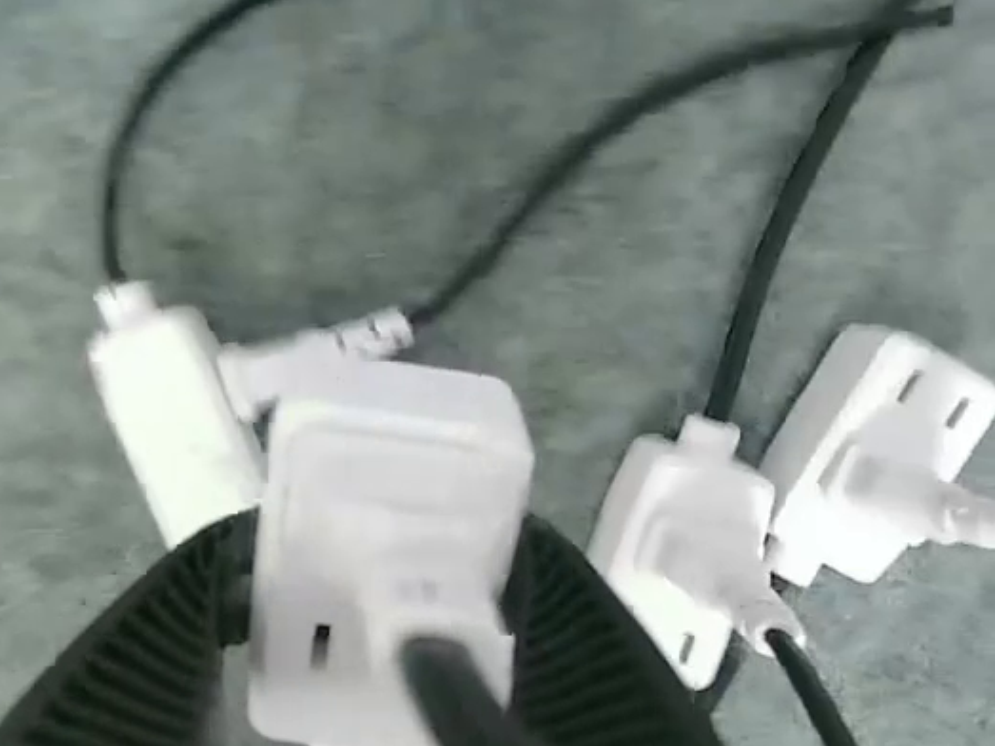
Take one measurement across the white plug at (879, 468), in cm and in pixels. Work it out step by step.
Actual span ≈ 5.3 cm
Edges: (879, 328), (879, 575)
Span in pixels = 575 - 328 = 247 px
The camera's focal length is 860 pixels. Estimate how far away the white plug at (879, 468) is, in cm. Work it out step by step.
Depth = focal length * actual span / span in pixels = 860 * 5.3 / 247 = 18.5 cm
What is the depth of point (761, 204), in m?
0.19
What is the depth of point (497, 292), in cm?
18.9
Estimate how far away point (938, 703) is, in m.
0.21
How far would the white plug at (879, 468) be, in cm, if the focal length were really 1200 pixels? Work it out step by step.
Depth = focal length * actual span / span in pixels = 1200 * 5.3 / 247 = 25.7 cm
